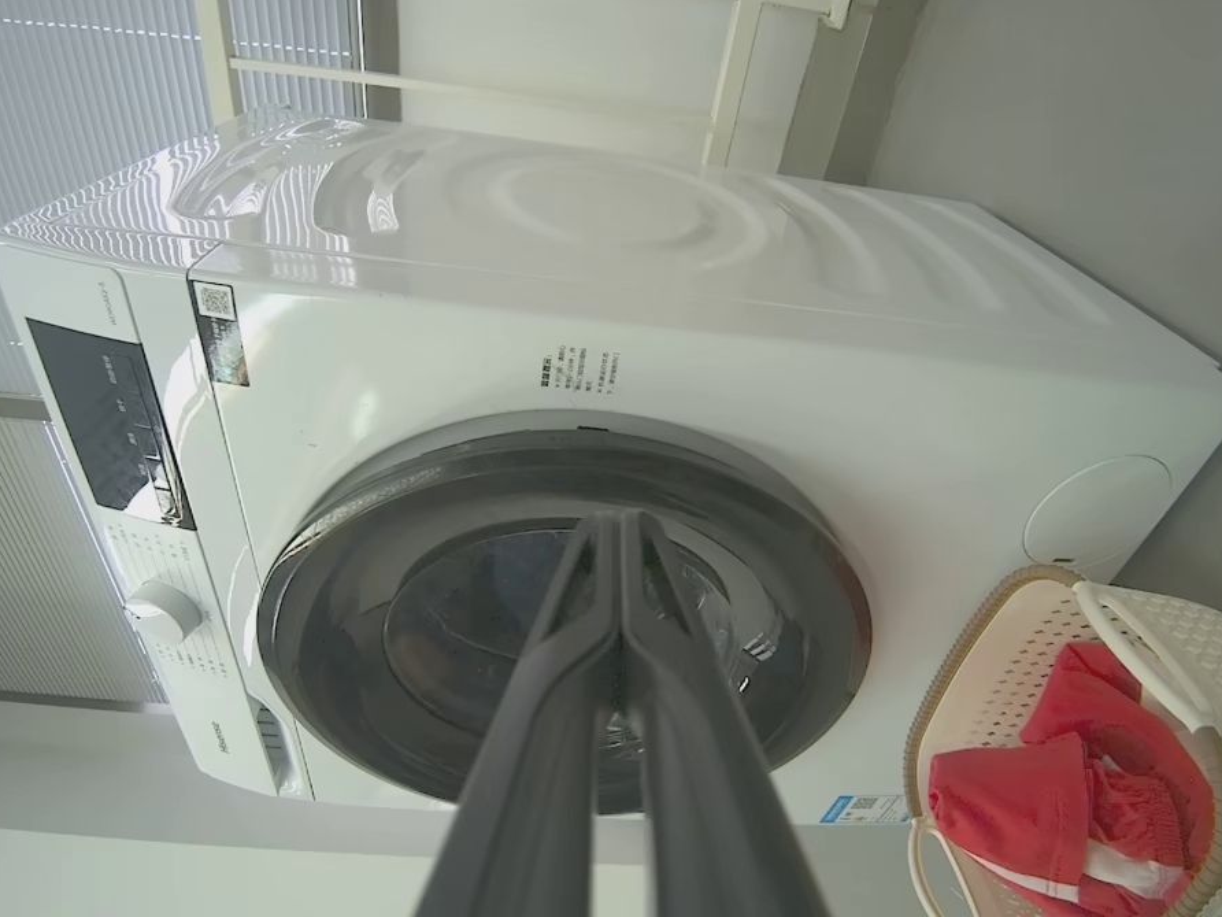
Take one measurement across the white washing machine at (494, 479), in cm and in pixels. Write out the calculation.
Actual size ≈ 74.6 cm
Edge pixels: (56, 424), (1124, 558)
Size in pixels = √((1124 - 56)² + (558 - 424)²) = 1076 px
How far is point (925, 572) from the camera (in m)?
0.478
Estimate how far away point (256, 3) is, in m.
1.019
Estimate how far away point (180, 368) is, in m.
0.432
